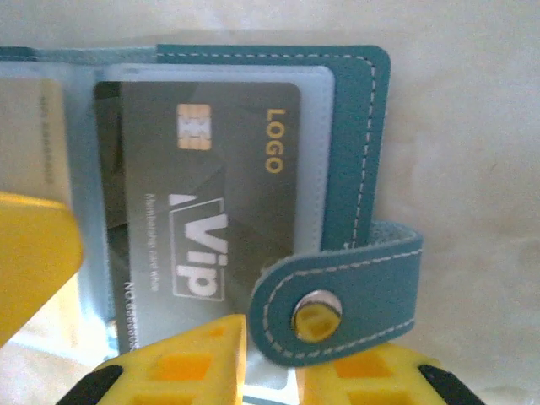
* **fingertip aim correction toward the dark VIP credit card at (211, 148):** left 1.5 cm and up 4.9 cm
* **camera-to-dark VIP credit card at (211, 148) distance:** 8.3 cm
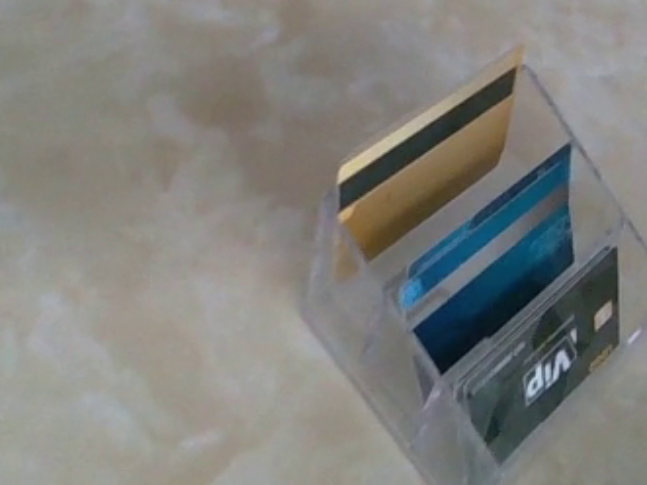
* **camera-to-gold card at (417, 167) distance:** 25.5 cm
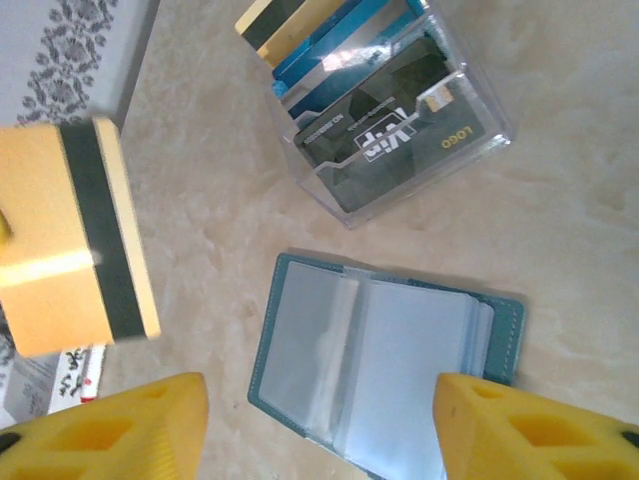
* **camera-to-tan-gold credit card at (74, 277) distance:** 14.7 cm
